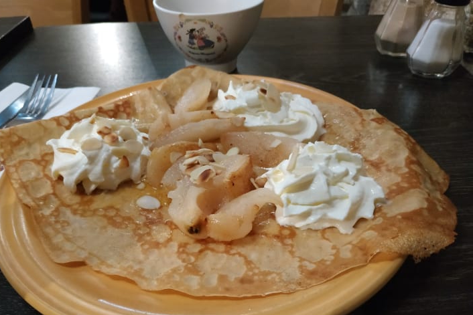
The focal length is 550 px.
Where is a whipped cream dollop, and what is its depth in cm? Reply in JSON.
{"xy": [323, 188], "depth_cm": 34.5}
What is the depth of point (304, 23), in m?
0.669
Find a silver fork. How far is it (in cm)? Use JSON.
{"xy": [36, 99], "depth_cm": 50.2}
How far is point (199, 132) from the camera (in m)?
0.403
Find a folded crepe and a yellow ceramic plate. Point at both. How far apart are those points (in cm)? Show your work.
Folded crepe: at (247, 255), depth ≈ 33.5 cm
Yellow ceramic plate: at (167, 311), depth ≈ 30.0 cm
Difference across the image ≈ 5.3 cm
Depth difference = 33.5 − 30.0 = 3.5 cm
Total distance = √(difference across the image² + depth difference²) = √(5.3² + 3.5²) = 6.4 cm
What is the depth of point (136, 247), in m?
0.346
